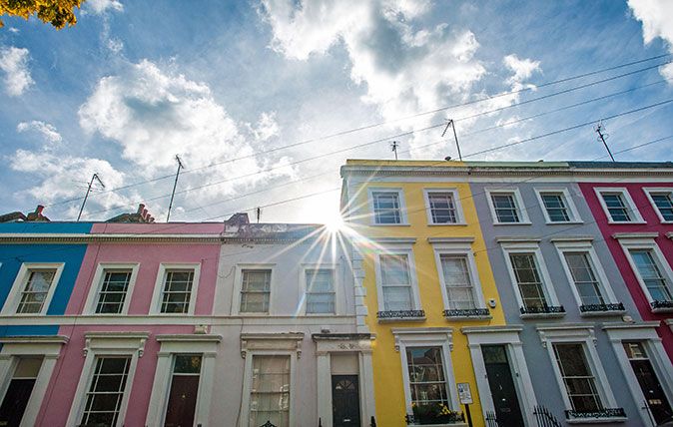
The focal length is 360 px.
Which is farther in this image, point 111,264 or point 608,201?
point 608,201

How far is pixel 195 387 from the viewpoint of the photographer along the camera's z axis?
12367 millimetres

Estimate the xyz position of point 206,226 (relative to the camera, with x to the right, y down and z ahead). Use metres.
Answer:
(-5.63, 0.58, 15.57)

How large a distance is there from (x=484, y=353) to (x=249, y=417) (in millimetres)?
8504

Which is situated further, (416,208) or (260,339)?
(416,208)

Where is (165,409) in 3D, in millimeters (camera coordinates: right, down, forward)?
(-5692, 6521, 11977)

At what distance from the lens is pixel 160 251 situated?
48.7 ft

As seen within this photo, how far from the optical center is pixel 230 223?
15508 mm

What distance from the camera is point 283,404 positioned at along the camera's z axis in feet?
40.3

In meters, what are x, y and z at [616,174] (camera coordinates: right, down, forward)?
(13.61, -1.92, 17.52)

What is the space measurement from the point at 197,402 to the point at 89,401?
3.69 meters

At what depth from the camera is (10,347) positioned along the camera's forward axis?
12.6 m

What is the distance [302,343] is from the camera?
13008 mm

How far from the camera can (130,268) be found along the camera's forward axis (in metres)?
14.5

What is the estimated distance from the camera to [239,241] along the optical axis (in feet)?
49.5

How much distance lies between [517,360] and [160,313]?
13145mm

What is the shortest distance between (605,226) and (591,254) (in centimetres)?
185

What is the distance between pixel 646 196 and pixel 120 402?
23.7m

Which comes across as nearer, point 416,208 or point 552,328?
point 552,328

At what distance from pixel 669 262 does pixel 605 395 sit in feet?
22.7

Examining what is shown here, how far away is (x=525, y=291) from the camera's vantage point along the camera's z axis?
47.2ft
